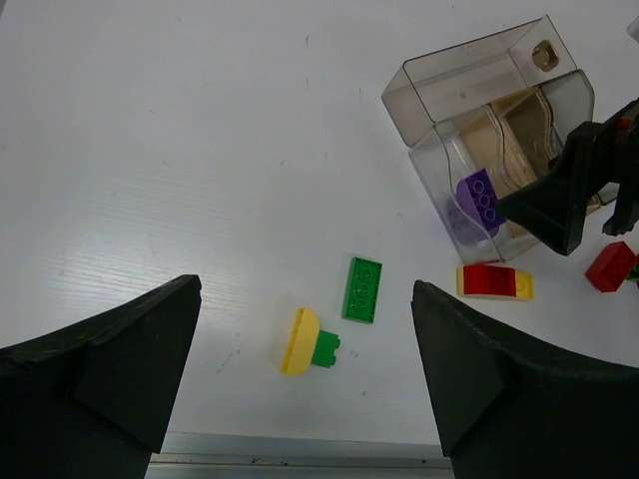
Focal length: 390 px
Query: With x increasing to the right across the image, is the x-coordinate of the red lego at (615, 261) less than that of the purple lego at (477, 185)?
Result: No
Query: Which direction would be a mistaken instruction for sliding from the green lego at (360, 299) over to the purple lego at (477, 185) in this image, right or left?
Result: Left
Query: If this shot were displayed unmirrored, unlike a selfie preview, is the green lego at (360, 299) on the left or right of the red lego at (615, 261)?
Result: Left
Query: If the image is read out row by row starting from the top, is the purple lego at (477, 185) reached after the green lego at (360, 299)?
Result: No
